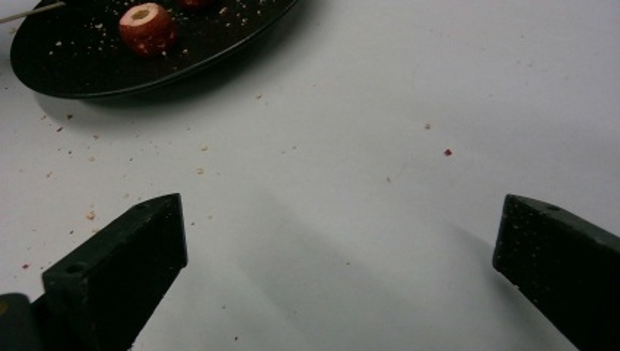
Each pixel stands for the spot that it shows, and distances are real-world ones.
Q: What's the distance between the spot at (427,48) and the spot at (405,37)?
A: 15 mm
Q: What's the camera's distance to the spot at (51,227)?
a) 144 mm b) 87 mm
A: a) 144 mm
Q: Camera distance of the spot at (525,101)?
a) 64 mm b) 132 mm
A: b) 132 mm
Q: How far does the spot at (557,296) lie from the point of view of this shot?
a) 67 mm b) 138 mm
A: a) 67 mm
